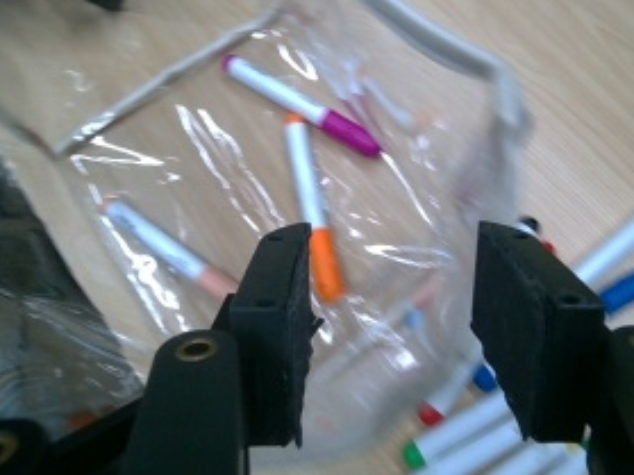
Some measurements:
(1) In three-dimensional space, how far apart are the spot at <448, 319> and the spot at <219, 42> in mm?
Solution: My estimate is 264 mm.
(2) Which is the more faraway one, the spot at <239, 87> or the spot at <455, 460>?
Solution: The spot at <239, 87> is the farther one.
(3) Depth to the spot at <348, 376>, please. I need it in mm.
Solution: Around 304 mm.
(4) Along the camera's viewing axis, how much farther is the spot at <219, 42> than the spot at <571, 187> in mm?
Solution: About 50 mm further away.
